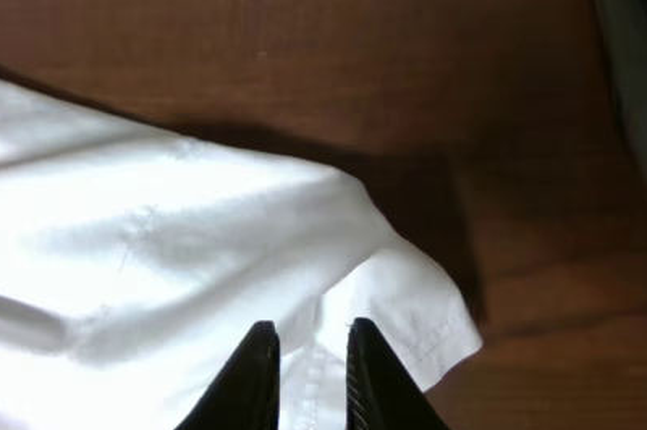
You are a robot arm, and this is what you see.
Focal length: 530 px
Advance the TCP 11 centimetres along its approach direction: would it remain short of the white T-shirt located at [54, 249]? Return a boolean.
true
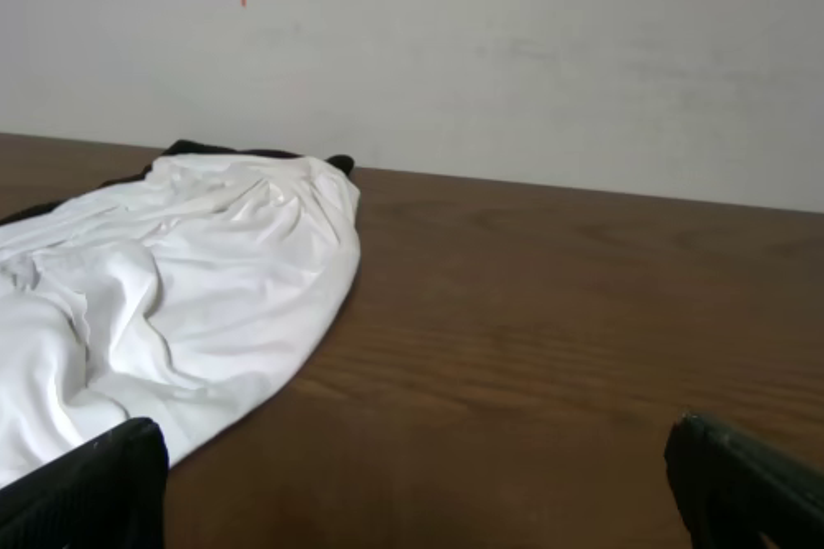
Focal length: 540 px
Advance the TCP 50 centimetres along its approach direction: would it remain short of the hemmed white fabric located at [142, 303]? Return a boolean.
false
